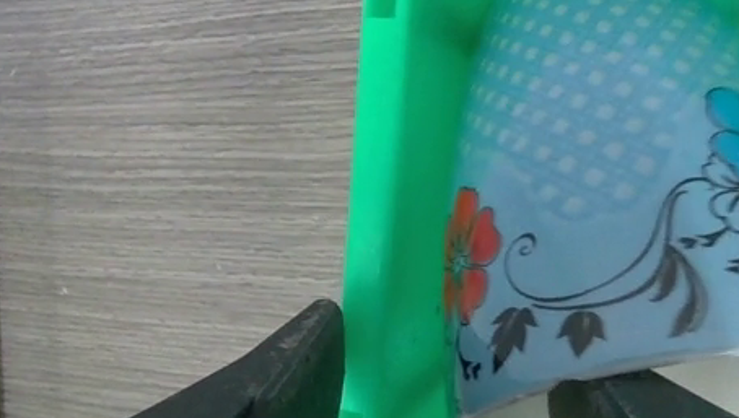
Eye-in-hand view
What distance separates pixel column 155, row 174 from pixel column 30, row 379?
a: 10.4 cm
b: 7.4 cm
a
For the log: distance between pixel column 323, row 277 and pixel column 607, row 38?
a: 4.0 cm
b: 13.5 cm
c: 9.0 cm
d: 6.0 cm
b
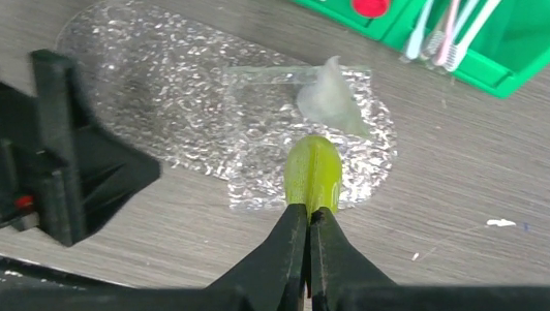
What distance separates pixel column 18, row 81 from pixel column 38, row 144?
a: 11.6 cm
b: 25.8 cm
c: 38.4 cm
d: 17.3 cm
d
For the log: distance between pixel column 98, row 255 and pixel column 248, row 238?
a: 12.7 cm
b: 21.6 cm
a
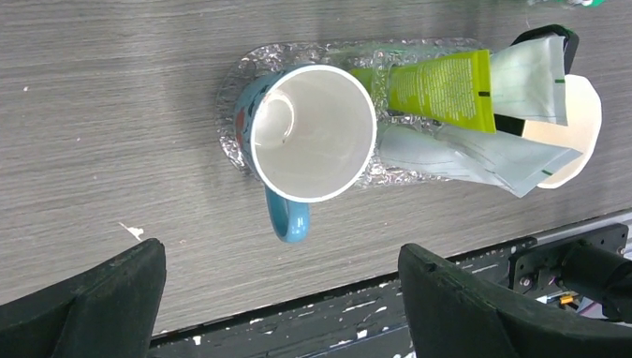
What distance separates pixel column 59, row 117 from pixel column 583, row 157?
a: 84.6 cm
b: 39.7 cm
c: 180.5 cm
b
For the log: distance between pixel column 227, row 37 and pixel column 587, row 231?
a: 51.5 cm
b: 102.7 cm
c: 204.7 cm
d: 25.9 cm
a
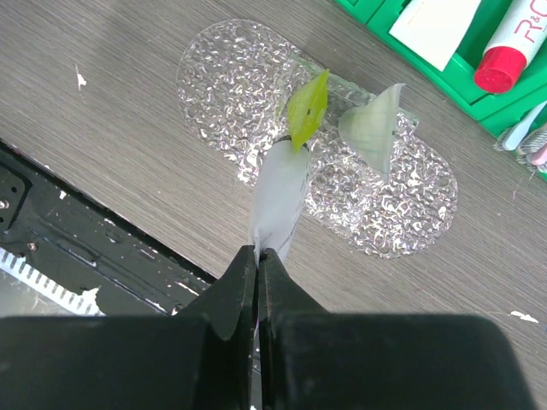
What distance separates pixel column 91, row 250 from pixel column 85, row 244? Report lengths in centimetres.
0.9 cm
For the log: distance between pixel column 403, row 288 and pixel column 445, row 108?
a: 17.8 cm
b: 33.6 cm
a
